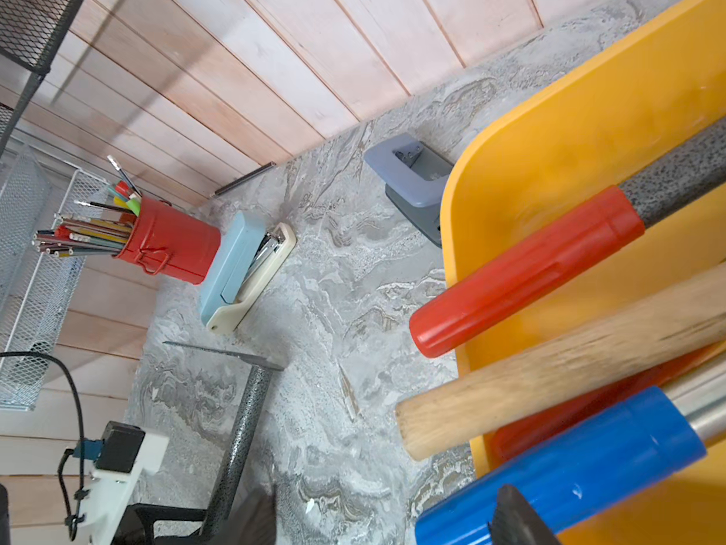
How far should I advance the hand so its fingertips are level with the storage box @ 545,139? 19.2 cm
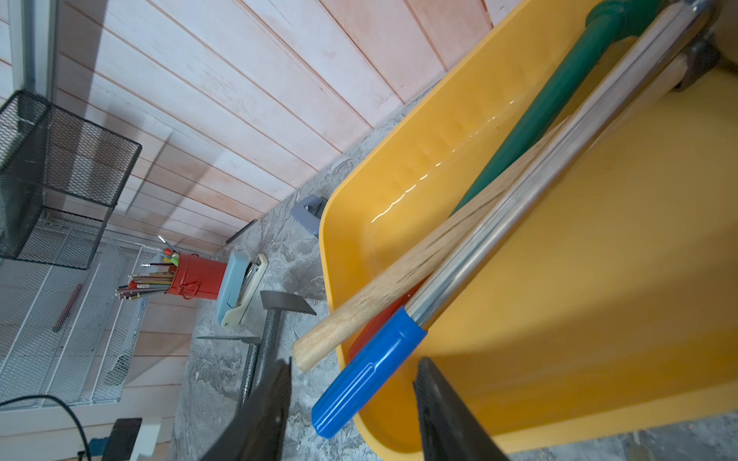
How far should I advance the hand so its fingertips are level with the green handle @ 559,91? 16.7 cm
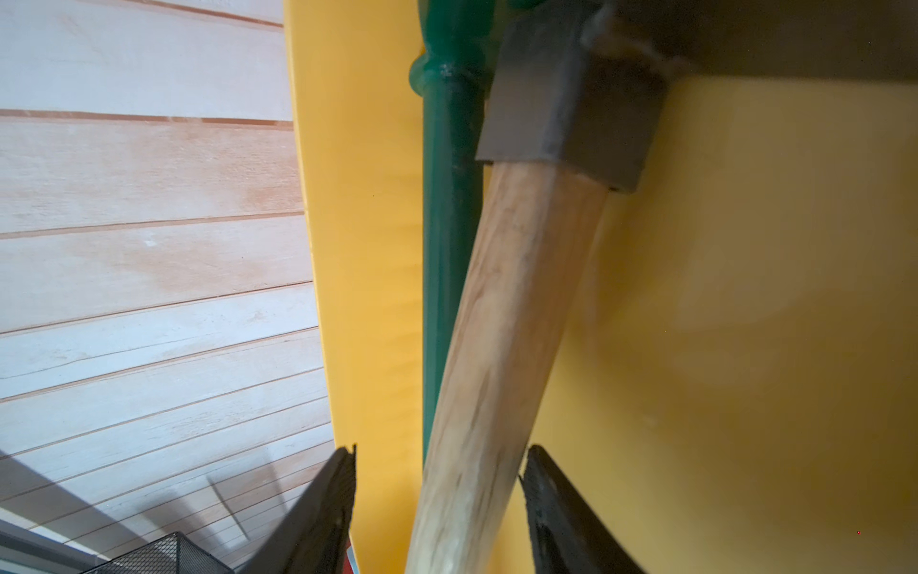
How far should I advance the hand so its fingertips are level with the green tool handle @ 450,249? 4.1 cm
